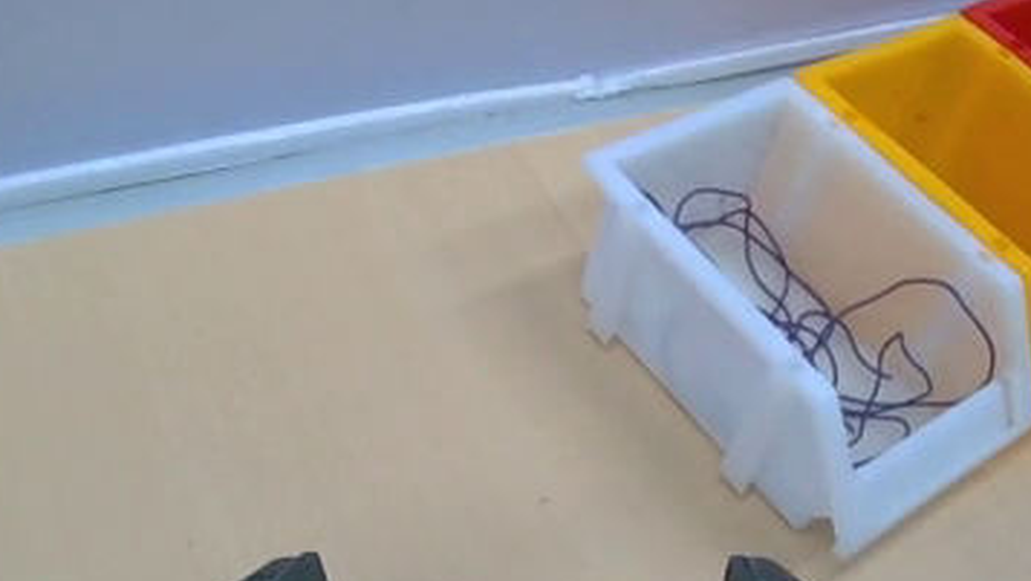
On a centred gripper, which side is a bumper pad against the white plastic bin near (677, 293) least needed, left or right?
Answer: left
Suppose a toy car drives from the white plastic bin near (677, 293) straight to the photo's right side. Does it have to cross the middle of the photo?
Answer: no
